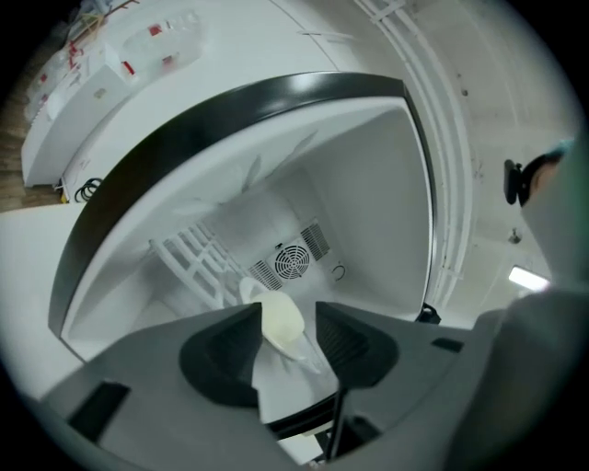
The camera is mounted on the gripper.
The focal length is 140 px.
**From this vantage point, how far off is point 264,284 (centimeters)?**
Approximately 29.6 centimeters.

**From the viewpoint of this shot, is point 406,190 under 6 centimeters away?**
No

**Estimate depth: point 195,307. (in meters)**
The camera is 0.240 meters from point 195,307.

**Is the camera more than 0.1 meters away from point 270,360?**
Yes

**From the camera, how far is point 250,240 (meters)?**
About 0.265 meters.

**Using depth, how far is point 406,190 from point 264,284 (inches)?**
I'd say 12.0 inches.

